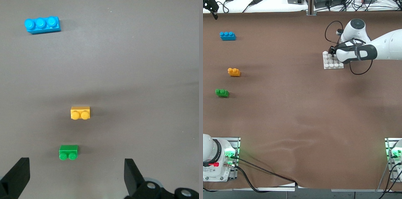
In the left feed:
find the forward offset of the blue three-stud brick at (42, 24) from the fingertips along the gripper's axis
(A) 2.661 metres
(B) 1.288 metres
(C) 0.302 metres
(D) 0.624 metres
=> C
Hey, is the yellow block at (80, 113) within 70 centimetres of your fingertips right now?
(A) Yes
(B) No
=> A
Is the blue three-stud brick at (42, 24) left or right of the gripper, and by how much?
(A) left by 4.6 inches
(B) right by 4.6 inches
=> A
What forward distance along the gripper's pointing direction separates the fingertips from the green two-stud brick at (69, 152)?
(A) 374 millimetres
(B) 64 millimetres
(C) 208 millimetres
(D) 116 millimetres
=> A
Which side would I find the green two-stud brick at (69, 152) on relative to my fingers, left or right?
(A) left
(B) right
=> A
